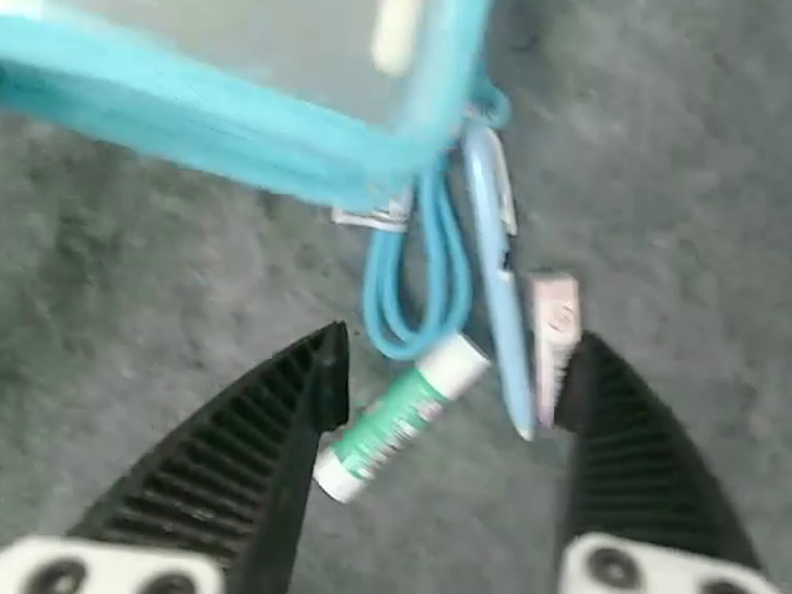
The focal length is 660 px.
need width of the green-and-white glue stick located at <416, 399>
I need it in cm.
1.9

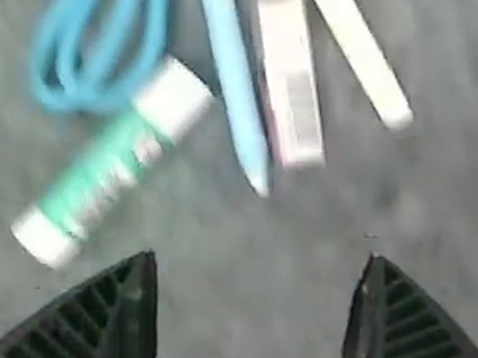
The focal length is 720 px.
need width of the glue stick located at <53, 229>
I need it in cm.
1.9

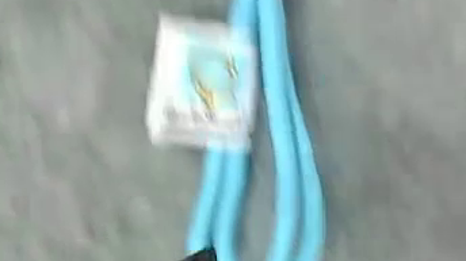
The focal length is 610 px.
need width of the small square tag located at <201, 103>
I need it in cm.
2.9

